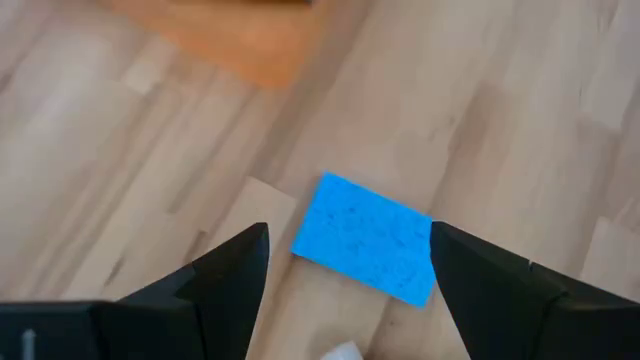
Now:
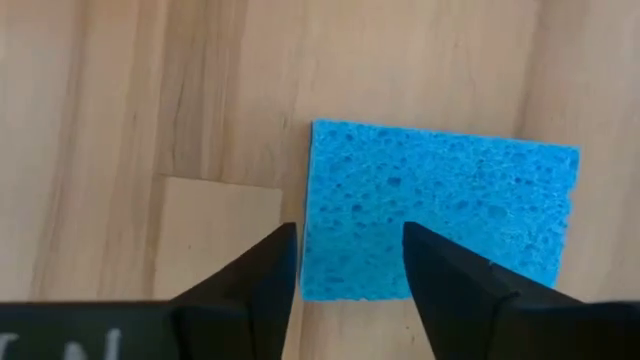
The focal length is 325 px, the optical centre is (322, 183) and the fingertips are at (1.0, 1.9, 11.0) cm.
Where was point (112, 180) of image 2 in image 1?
[228, 172]
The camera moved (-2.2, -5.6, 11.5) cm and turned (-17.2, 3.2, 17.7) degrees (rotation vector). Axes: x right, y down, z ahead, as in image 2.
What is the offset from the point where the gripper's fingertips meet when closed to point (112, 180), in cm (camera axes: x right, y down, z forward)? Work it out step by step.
In image 1: (228, 172)
Lens distortion: small
Corrected for the turn = (228, 172) rotated by (17.2, -3.2, -17.7) degrees = (189, 106)
Shift in x = 189 - 112 = 77 px
Pixels from centre = 189 - 322 = -133 px
Depth = (focal length · move right - pixels from centre · move ahead) / shift = (325 · (-2.2) - (-133) · 11.5) / 77 = (-715 - (-1529.5)) / 77 = 814.5 / 77 = 10.6 cm
Right of the camera = (x - centre x) · depth / focal length = (112 - 322) · 10.6 / 325 = -6.8 cm
Down from the camera = (y - centre y) · depth / focal length = (180 - 183) · 10.6 / 325 = -0.1 cm
Offset = (right, down, depth) - fingertips = (-6.8, -0.1, 10.6) - (1.0, 1.9, 11.0) = (-7.8, -2.0, -0.4) cm
Would closing now pinch that exact spot? no
